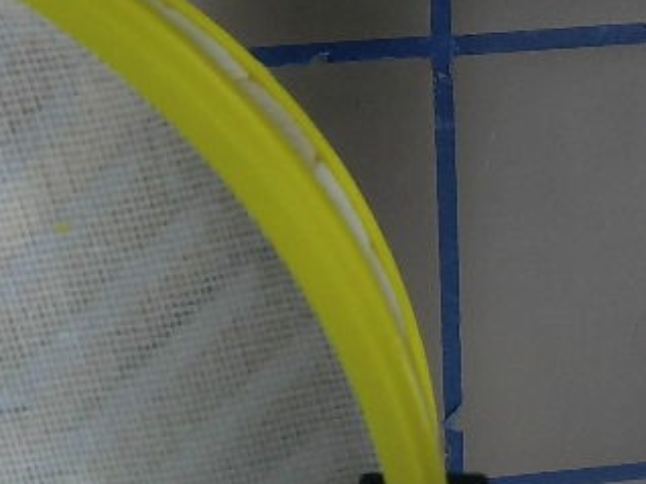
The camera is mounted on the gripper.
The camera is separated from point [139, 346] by 15.8 cm.
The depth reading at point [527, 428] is 51.2 cm.
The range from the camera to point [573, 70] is 46.3 cm.
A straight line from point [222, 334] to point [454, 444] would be 37.7 cm long.
